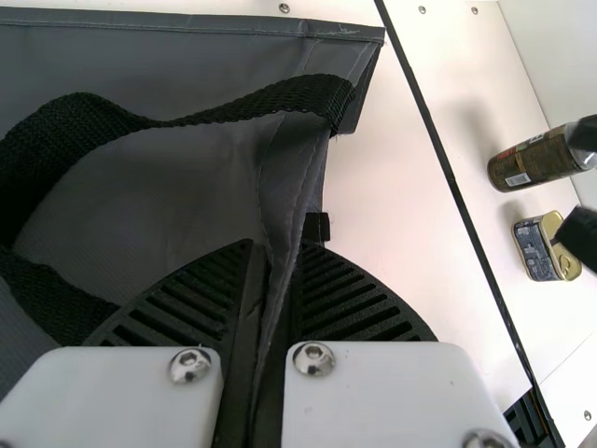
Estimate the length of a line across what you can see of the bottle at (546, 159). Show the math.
Real size ≈ 6.4 cm
Edges: (539, 135), (553, 179)
Apparent size = √((553 − 539)² + (179 − 135)²) = 46 px
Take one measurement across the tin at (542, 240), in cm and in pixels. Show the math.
Real size ≈ 9.5 cm
Edges: (533, 217), (558, 279)
Apparent size = √((558 − 533)² + (279 − 217)²) = 67 px
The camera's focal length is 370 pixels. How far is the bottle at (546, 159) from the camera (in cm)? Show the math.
Distance from the camera = focal length × real size ÷ apparent size = 370 × 6.4 ÷ 46 = 51.5 cm
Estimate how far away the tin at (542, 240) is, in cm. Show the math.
Distance from the camera = focal length × real size ÷ apparent size = 370 × 9.5 ÷ 67 = 52.5 cm
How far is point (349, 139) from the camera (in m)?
0.461
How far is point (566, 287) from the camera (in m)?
0.596
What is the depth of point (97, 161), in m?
0.284
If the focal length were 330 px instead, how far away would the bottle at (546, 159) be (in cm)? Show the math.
Distance from the camera = focal length × real size ÷ apparent size = 330 × 6.4 ÷ 46 = 45.9 cm
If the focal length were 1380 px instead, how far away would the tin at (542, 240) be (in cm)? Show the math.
Distance from the camera = focal length × real size ÷ apparent size = 1380 × 9.5 ÷ 67 = 195.7 cm
